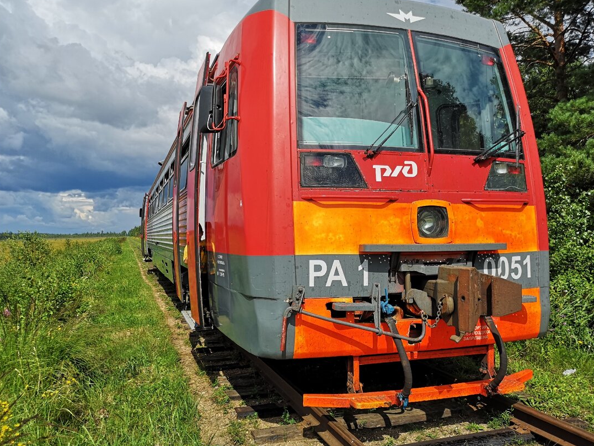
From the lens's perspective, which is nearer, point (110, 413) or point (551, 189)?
point (110, 413)

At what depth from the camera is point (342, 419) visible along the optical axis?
11.9 feet

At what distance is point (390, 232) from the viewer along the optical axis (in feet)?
11.0

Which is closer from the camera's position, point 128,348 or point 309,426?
point 309,426

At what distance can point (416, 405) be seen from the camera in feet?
12.9

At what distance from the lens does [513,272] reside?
366 centimetres

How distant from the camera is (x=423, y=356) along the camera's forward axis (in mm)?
3532

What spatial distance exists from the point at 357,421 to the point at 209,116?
2.72 m

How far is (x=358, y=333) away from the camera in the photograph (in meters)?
3.31

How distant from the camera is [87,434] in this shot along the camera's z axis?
3347 millimetres

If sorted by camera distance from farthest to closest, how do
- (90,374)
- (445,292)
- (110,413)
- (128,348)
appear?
(128,348), (90,374), (110,413), (445,292)

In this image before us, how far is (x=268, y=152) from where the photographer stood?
3.30 m

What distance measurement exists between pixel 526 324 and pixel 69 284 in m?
7.15

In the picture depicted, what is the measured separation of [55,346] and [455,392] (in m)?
3.90

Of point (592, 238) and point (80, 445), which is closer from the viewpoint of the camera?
point (80, 445)

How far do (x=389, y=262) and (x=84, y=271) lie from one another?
12.5m

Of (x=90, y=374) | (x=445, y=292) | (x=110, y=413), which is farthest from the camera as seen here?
(x=90, y=374)

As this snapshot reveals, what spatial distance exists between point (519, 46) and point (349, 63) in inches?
286

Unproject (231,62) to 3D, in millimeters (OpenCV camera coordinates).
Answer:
(-538, -1324, 3832)

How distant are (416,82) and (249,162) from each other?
1.45 meters

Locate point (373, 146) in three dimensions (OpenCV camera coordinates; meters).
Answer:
(0.56, -0.56, 3.41)

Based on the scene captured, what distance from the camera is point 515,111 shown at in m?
3.92

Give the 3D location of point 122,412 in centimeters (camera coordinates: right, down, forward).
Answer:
(-147, 159, 389)
